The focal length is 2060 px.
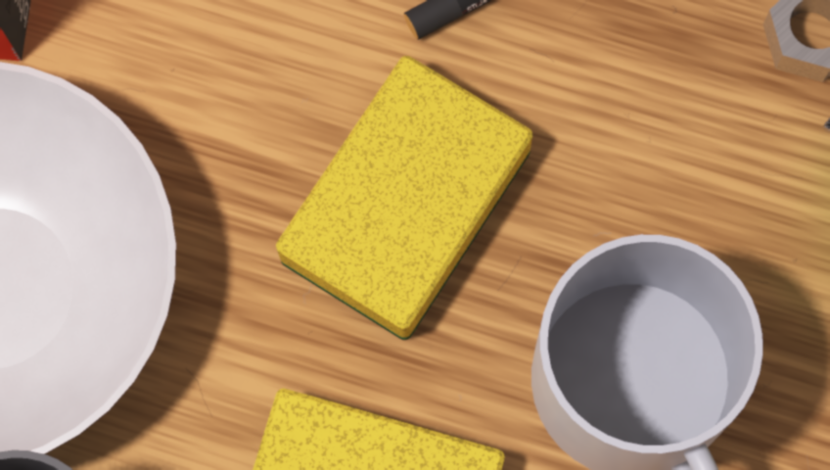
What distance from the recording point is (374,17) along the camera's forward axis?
0.955 meters

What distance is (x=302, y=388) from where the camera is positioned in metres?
0.915

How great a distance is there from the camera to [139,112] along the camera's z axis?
3.103 feet

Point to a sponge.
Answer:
(404,197)

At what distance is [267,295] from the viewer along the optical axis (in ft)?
3.034

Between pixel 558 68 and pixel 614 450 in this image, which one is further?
pixel 558 68

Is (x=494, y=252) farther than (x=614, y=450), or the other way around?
(x=494, y=252)

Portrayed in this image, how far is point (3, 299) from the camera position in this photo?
0.922 metres

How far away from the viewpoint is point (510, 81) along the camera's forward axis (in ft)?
3.106

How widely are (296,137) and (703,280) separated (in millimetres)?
201

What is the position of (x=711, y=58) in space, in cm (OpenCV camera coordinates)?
(13.6, -8.1, 94.8)

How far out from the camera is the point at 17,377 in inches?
35.91

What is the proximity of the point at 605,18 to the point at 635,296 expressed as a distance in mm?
133

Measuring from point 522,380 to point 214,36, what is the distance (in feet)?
0.702

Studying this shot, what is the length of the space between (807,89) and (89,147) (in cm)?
32.7

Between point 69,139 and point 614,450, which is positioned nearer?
point 614,450

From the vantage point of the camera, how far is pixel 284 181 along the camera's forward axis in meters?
0.937

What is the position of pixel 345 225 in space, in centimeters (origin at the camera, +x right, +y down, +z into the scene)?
(-3.1, -0.4, 90.0)
